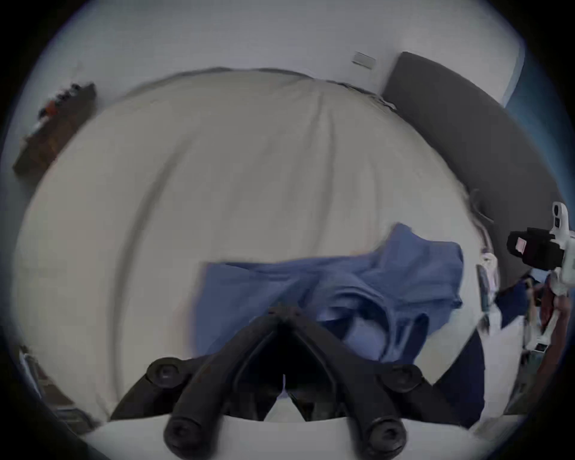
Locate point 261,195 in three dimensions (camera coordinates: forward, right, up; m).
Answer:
(0.230, -0.036, 0.049)

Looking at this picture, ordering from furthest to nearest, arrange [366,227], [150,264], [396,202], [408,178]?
[408,178]
[396,202]
[366,227]
[150,264]

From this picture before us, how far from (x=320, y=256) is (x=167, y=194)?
227 mm

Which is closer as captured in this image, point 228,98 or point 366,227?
point 366,227

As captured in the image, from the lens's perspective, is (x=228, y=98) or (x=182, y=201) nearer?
(x=182, y=201)

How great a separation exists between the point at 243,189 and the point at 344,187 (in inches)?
6.44

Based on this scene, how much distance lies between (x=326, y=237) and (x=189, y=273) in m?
0.170

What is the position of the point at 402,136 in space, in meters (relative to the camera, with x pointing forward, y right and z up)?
(0.514, 0.456, 0.377)

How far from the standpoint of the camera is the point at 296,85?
564 mm

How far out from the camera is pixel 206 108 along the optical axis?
1.138 ft

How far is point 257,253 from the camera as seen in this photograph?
0.618 ft

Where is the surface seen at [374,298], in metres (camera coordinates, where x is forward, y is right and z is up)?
(0.165, 0.097, -0.076)

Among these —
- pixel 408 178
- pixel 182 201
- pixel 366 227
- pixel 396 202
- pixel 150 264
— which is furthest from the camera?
pixel 408 178

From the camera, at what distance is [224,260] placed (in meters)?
0.177

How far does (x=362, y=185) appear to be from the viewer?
0.931 feet

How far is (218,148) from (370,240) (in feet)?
0.963

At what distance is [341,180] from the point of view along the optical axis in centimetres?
27.8

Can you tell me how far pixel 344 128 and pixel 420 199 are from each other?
27.0 cm

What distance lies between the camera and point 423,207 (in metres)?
0.312

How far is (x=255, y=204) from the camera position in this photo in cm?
22.0

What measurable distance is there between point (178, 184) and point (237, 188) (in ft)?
0.305

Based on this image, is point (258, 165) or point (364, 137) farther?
point (364, 137)

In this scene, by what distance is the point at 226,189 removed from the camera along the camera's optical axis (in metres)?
0.224
